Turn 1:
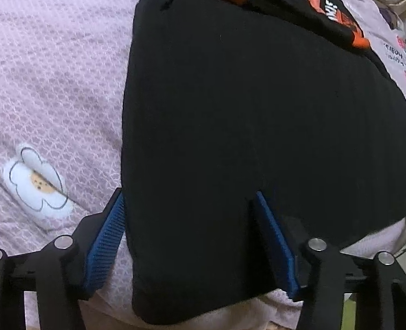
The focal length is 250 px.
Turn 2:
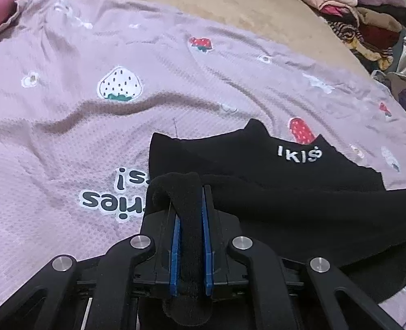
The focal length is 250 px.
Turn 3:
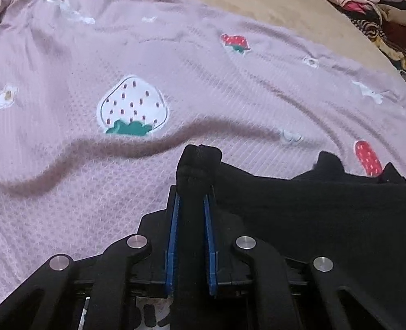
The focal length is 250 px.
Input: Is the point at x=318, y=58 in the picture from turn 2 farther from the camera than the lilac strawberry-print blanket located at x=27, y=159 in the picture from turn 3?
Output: yes
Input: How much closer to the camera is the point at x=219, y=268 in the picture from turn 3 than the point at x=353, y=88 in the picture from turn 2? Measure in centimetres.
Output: 52.8cm
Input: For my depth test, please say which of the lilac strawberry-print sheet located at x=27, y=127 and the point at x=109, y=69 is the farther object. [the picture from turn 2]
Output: the point at x=109, y=69
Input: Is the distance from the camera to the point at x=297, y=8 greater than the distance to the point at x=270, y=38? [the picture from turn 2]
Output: yes
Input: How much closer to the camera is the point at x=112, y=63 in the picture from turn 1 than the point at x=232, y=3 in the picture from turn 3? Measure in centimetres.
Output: 43.4cm
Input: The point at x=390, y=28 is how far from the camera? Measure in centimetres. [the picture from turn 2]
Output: approximately 129.9cm
